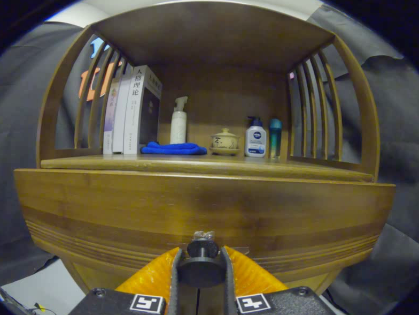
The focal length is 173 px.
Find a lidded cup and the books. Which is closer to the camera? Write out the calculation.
Lidded cup: at (225, 141), depth ≈ 43.2 cm
Books: at (132, 110), depth ≈ 34.0 cm
Depths: 34.0 < 43.2
Closer: books
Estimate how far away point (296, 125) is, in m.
0.445
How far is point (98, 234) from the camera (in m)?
0.158
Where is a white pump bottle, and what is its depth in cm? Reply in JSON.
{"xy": [178, 121], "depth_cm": 45.4}
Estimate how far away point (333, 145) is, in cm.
28.0
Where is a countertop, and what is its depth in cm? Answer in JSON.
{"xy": [204, 167], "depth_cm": 15.7}
